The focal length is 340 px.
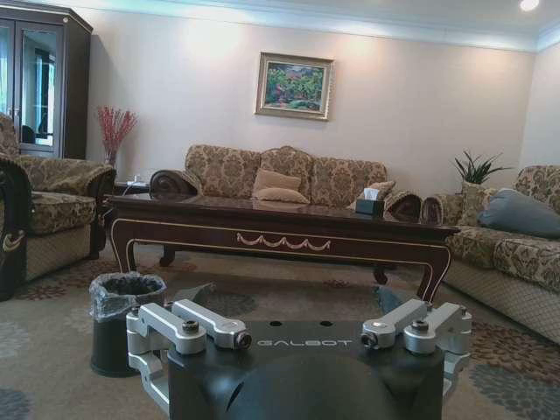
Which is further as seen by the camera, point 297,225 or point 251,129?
point 251,129

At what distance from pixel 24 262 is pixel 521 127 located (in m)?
4.68

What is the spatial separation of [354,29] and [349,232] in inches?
115.23

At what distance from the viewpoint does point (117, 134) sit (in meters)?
3.61

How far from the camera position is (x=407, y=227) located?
1.67 metres

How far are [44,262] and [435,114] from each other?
12.575ft

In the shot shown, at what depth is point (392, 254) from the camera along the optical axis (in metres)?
1.70

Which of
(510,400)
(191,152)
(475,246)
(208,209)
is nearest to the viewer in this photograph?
(510,400)

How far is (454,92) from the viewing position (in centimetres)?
376.0

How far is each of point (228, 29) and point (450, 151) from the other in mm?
2773

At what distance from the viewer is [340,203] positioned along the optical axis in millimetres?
3400

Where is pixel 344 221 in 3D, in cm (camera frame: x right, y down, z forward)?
(33.1, 4.6, 165.6)

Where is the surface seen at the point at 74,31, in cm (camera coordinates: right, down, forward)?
(-197.5, -177.6, 334.2)

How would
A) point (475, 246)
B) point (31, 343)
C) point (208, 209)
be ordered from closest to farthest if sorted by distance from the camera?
1. point (31, 343)
2. point (208, 209)
3. point (475, 246)

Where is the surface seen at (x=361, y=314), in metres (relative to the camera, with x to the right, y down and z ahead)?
(0.454, 0.539, 1.799)

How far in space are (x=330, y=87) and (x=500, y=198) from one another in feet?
7.06

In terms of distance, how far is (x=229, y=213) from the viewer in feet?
5.38

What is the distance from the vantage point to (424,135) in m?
3.78

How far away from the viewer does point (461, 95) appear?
3764mm

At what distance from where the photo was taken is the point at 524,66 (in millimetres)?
3764

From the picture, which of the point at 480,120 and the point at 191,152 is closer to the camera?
the point at 191,152

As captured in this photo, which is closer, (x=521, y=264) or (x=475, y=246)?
(x=521, y=264)

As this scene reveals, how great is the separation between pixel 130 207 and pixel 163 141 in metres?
2.30
